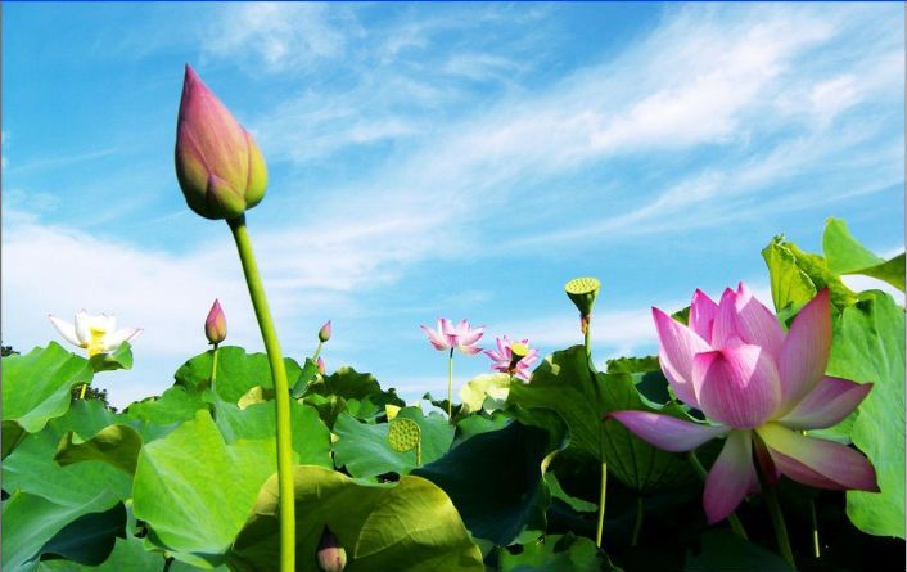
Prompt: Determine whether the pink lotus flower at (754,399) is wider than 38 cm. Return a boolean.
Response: False

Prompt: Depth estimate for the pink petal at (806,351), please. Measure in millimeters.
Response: Depth: 978 mm.

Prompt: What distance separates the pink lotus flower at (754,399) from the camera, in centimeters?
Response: It's 97.7 cm away.

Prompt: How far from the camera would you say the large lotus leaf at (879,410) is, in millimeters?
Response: Looks like 1077 mm.

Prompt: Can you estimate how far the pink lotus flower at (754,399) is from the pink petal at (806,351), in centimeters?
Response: About 5.5 cm, straight-line.

